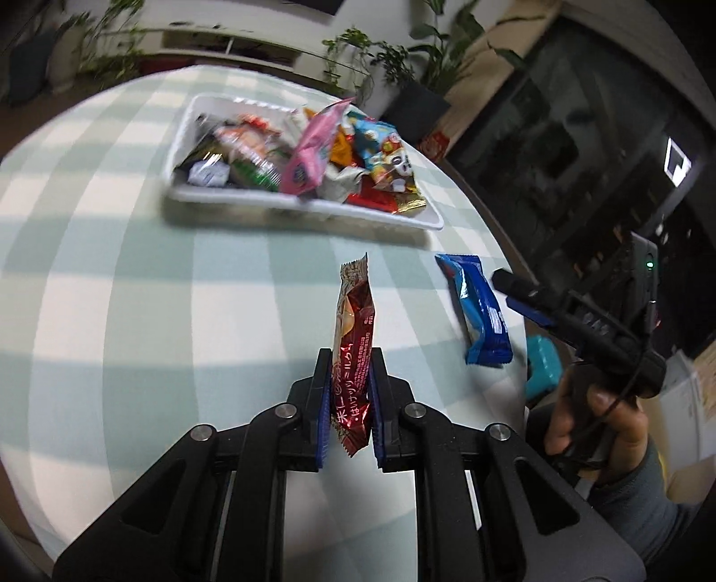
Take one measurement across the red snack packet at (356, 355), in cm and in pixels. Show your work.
Physical size ≈ 1.4 cm
Edges: (333, 355), (370, 356)
Size in the image = √((370 − 333)² + (356 − 355)²) = 37 px
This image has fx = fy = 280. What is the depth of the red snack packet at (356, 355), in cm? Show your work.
Distance from the camera = focal length × physical size ÷ size in the image = 280 × 1.4 ÷ 37 = 10.6 cm
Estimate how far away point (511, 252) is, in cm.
199.1
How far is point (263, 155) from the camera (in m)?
0.190
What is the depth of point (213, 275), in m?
0.155
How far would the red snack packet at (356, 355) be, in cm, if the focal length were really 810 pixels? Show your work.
Distance from the camera = focal length × physical size ÷ size in the image = 810 × 1.4 ÷ 37 = 30.6 cm
